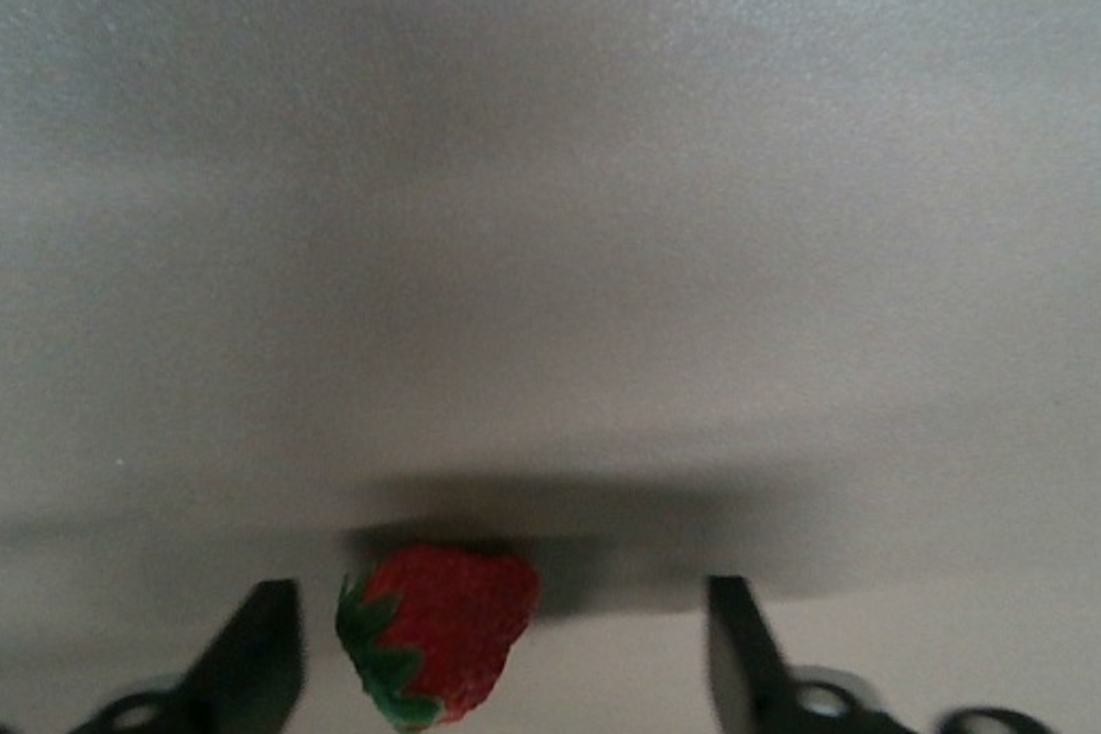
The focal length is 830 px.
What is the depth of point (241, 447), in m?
0.151
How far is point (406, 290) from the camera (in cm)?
14.1
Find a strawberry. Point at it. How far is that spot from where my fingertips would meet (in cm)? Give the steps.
Where the fingertips would meet: pixel (504, 606), depth ≈ 16.4 cm
Strawberry: pixel (428, 627), depth ≈ 14.1 cm
Forward = object depth - fingertip depth = 14.1 - 16.4 = -2.3 cm
Right of the fingertips ≈ -1.1 cm
Down from the fingertips ≈ -0.5 cm
Distance = √(forward² + right² + down²) = √((-2.3)² + (-1.1)² + (-0.5)²) = 2.6 cm
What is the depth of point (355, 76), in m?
0.128
